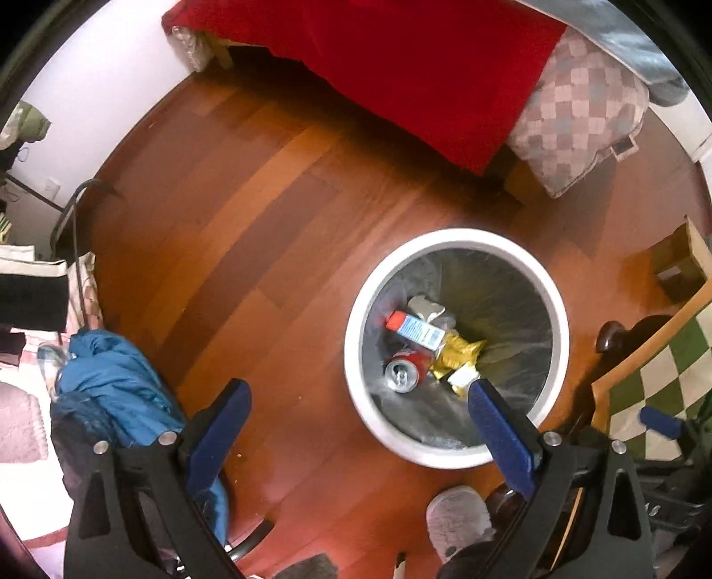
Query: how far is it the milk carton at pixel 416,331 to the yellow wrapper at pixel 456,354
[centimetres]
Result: About 9.9 centimetres.
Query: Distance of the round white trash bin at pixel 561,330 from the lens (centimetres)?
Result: About 22.9 centimetres.
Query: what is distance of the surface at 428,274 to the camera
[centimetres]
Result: About 31.9 centimetres.
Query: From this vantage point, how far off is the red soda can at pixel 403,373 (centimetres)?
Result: About 38.3 centimetres.
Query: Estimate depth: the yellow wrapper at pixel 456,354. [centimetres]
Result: About 41.7 centimetres.
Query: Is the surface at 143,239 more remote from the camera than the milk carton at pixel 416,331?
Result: Yes.
